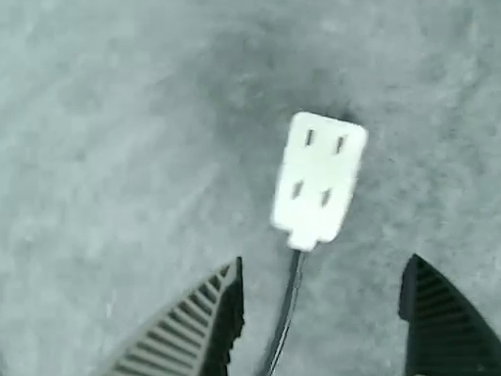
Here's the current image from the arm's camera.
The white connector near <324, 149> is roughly 3.2 cm across.
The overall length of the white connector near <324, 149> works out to 5.9 cm.
